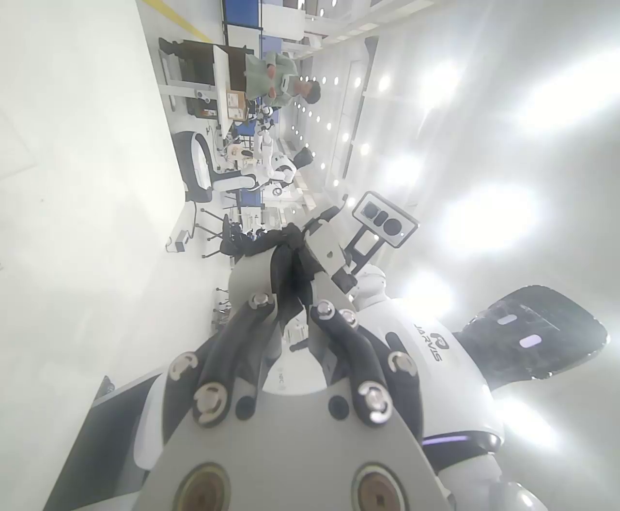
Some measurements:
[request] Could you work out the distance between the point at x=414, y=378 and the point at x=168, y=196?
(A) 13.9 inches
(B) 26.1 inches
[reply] B
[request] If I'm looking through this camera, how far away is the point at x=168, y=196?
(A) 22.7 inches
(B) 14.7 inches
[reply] A
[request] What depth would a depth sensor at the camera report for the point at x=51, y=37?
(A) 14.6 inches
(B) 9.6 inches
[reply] B
